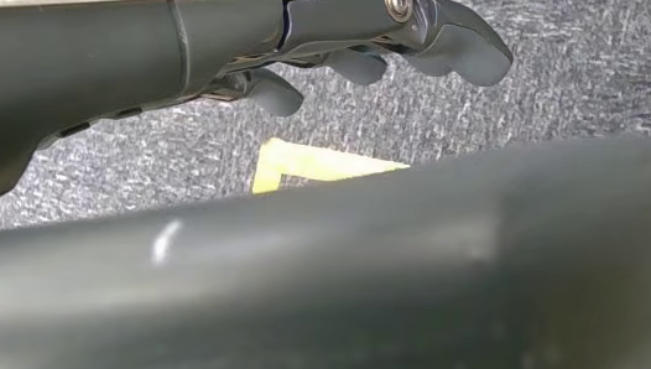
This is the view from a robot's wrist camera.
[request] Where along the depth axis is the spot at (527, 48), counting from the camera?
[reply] 22.0 inches.
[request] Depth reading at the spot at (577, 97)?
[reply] Looks like 21.1 inches.
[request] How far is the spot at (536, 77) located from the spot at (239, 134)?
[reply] 14.5 inches
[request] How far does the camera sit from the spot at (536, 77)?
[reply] Its depth is about 21.9 inches.
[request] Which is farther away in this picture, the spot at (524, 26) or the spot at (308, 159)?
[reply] The spot at (308, 159), I'd say.
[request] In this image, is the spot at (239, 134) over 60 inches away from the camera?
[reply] no
